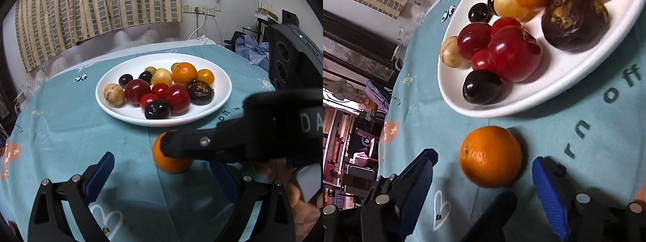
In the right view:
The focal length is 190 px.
I'd like to know the width of the loose orange mandarin at (491, 155). In centimeters, please. About 4.6 cm.
Give me the range from the camera to the white plate at (559, 69). In centimeters, please. About 12.2 cm.
What is the direct line distance between the white plate at (559, 69) and the loose orange mandarin at (491, 155), in centimeters? About 7.3 cm.
